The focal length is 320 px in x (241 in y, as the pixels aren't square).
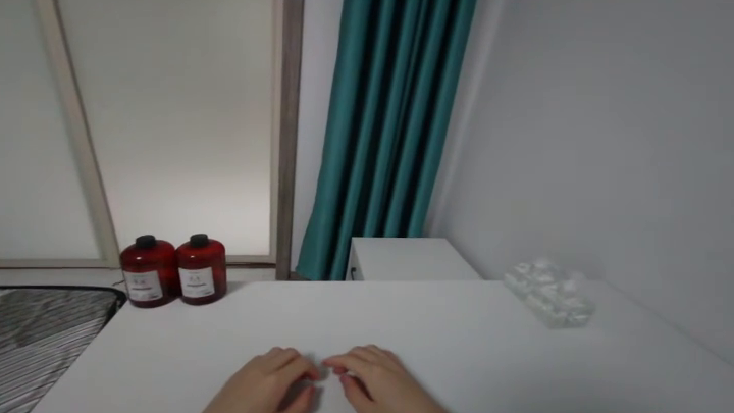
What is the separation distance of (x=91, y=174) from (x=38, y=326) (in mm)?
1012

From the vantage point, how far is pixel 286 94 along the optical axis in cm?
112.5

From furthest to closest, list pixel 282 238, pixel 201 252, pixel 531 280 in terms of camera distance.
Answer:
1. pixel 282 238
2. pixel 531 280
3. pixel 201 252

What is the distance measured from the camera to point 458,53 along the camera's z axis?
0.99 metres

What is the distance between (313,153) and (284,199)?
30.8cm

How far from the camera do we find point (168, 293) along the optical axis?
52.9 centimetres

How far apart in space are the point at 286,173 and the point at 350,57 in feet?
2.13

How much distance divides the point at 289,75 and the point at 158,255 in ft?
3.04

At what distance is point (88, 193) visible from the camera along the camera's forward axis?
141.1cm

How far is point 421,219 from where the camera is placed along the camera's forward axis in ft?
4.66

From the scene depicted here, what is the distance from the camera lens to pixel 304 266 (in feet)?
5.13

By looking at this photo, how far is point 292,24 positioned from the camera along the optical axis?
3.173ft

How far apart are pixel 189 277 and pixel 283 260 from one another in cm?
118.8

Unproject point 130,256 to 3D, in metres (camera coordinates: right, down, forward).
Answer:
(-0.367, 0.102, 0.487)

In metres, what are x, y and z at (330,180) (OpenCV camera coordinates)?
(-0.148, -0.140, 1.247)

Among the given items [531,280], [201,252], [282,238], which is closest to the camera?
[201,252]

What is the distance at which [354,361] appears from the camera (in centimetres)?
41.1

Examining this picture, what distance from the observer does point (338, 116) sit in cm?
108.6

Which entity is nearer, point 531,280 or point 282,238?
point 531,280

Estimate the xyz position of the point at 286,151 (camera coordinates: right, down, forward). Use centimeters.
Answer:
(-33.2, -30.0, 126.3)

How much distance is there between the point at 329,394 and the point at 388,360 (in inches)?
3.70

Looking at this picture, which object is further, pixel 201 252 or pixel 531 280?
pixel 531 280
